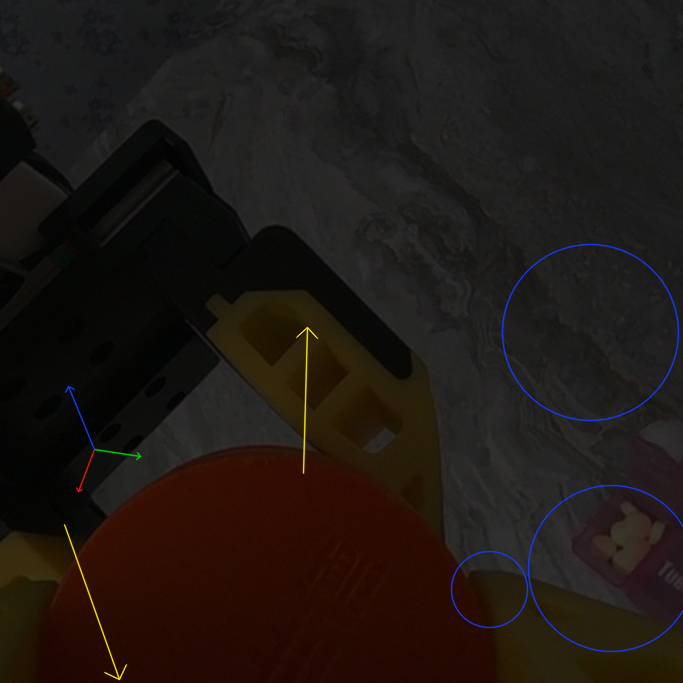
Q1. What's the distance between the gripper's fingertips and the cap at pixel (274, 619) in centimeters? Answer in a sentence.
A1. The distance separating the cap at pixel (274, 619) from the fingertips is 1.9 centimetres.

